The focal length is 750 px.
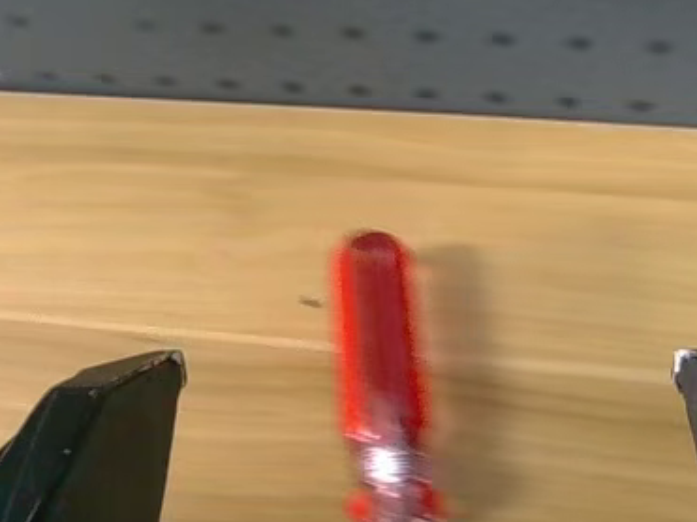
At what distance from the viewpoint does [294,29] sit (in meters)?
0.29

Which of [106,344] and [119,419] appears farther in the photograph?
[106,344]

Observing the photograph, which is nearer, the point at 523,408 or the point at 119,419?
the point at 119,419

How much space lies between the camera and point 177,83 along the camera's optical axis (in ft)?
1.05

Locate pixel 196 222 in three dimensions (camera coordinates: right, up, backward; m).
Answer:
(-0.056, 0.014, -0.276)

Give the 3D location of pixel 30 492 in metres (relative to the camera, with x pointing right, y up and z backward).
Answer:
(-0.029, -0.021, -0.066)

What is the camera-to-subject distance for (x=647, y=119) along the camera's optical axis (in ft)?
0.95

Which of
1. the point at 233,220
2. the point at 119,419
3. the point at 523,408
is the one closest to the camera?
the point at 119,419

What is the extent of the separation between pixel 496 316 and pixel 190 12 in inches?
6.47

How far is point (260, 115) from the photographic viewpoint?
295 millimetres

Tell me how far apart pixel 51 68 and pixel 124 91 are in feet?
0.11

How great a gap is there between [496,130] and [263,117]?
0.09 meters

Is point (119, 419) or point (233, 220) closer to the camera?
point (119, 419)

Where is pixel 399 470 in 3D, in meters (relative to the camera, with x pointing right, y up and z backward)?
(0.013, -0.054, -0.186)

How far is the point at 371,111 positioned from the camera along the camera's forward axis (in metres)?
0.29

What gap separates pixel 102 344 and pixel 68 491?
0.639 ft

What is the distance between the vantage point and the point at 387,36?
0.28 m

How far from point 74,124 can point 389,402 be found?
191 mm

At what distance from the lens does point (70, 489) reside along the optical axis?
0.225 feet

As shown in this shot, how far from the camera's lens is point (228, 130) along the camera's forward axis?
11.57 inches

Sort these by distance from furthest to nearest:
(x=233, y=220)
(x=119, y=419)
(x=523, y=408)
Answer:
(x=233, y=220) > (x=523, y=408) > (x=119, y=419)

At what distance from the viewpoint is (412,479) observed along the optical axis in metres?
0.19

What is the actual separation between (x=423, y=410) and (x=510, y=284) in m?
0.07
